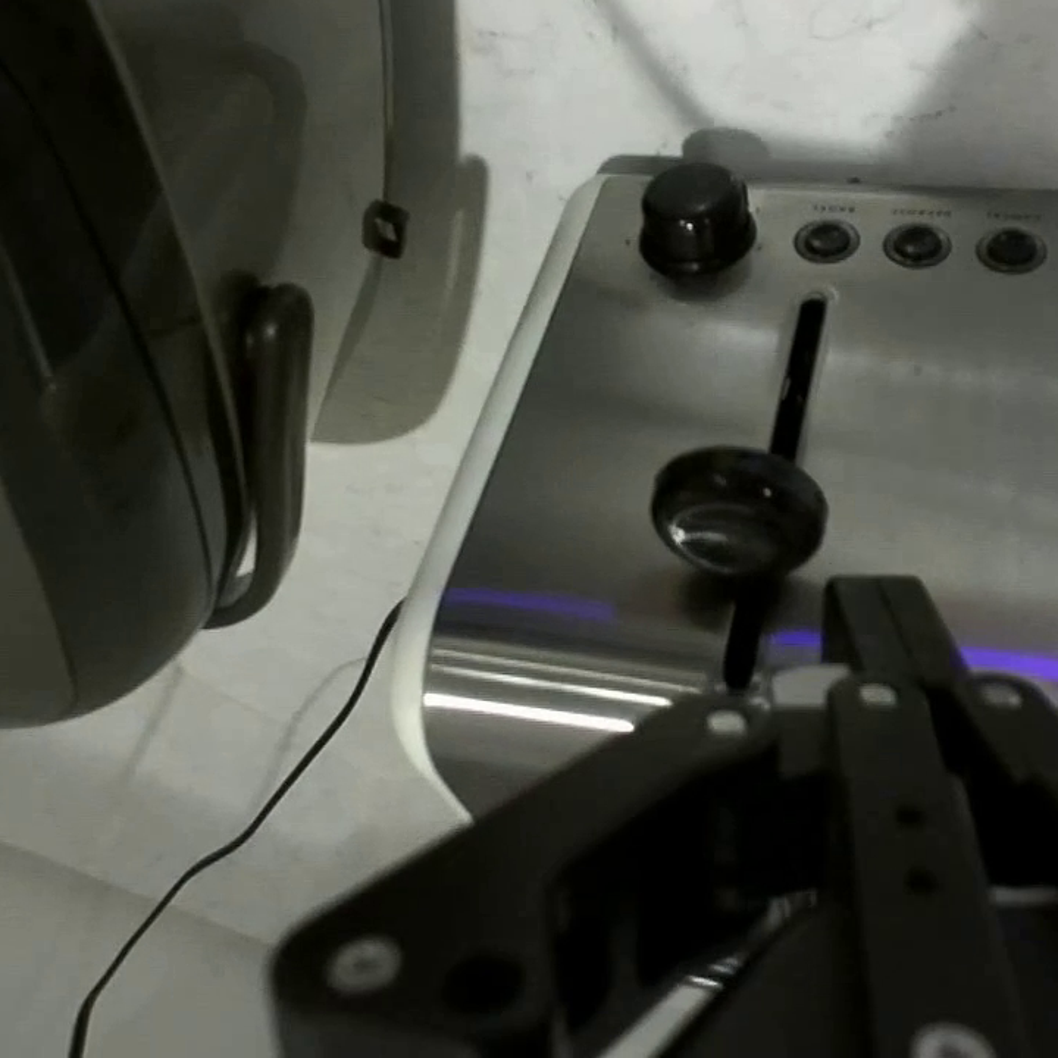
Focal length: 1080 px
Q1. Jaw opening for the round black lever knob at <697, 210>?
A1. Somewhere near 1.1 inches.

Q2. Find the distance between the round black lever knob at <697, 210> and the camera.
A2. That's 10.3 inches.

